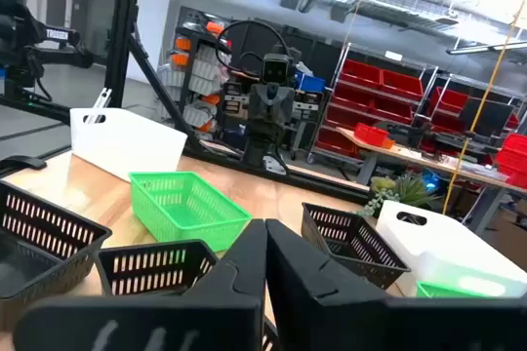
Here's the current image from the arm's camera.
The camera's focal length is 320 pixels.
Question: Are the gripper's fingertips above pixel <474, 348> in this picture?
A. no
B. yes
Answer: B.

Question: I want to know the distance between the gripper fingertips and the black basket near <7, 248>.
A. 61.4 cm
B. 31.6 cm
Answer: B.

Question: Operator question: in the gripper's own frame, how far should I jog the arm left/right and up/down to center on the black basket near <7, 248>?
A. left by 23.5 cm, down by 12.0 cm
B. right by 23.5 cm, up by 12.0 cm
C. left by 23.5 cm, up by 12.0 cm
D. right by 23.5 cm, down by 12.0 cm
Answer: A.

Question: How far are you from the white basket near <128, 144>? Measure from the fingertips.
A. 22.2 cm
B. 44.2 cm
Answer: B.

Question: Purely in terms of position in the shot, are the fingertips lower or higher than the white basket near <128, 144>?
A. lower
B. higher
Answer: A.

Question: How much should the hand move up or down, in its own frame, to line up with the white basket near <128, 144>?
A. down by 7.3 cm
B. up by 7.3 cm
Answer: A.

